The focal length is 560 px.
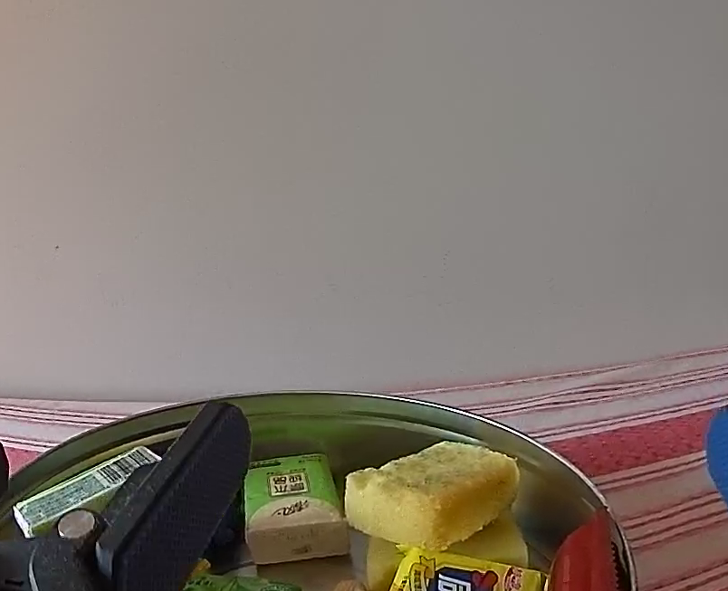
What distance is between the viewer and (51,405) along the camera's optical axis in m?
0.54

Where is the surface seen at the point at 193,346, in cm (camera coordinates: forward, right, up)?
(56.2, -17.9, -5.4)

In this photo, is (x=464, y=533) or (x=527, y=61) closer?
(x=464, y=533)

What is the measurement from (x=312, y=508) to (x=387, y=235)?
31.6 centimetres

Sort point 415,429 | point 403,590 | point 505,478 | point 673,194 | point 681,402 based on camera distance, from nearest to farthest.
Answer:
point 403,590
point 505,478
point 415,429
point 681,402
point 673,194

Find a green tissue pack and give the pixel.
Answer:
(86, 494)

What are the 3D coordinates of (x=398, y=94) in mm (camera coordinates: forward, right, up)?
(493, 29, 185)

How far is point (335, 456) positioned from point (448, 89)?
1.150ft

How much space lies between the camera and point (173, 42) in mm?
475

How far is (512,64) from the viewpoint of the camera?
0.48 metres

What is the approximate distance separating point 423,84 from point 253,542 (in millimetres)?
410

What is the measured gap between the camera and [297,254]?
0.54 m

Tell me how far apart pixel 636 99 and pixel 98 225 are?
1.866 ft

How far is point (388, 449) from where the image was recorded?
0.984 feet

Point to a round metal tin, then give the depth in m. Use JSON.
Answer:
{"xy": [380, 408], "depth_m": 0.299}

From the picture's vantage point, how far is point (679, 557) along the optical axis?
254 mm

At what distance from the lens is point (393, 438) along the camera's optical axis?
0.30 metres

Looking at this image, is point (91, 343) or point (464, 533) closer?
point (464, 533)

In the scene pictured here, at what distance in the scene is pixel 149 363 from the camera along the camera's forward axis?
567 millimetres
